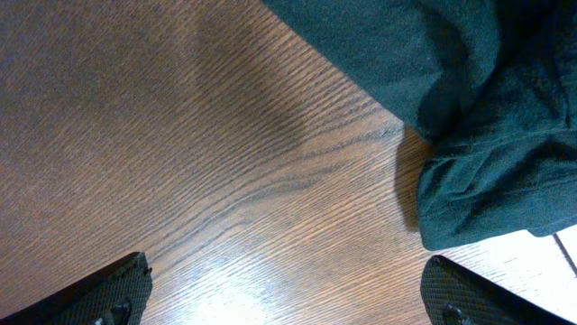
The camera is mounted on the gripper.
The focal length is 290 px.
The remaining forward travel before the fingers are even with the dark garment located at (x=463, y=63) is 5 centimetres.
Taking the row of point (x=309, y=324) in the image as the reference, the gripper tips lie above it.
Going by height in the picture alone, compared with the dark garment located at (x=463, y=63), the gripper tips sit lower.
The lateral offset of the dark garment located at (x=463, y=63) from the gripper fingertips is 7 centimetres to the right.
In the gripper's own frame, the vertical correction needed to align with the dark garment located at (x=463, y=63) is 6 centimetres up.
